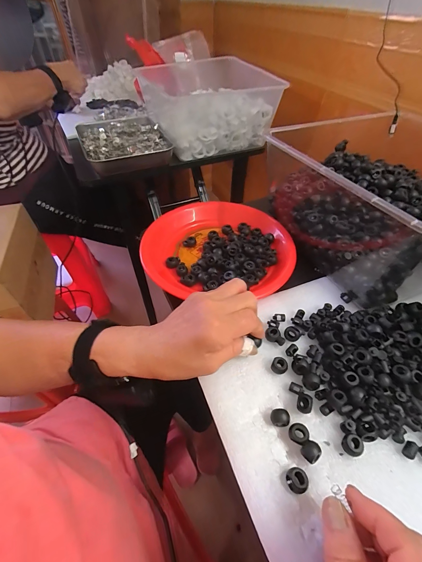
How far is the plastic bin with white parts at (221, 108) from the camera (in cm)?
73.3
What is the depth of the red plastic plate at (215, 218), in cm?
42.5
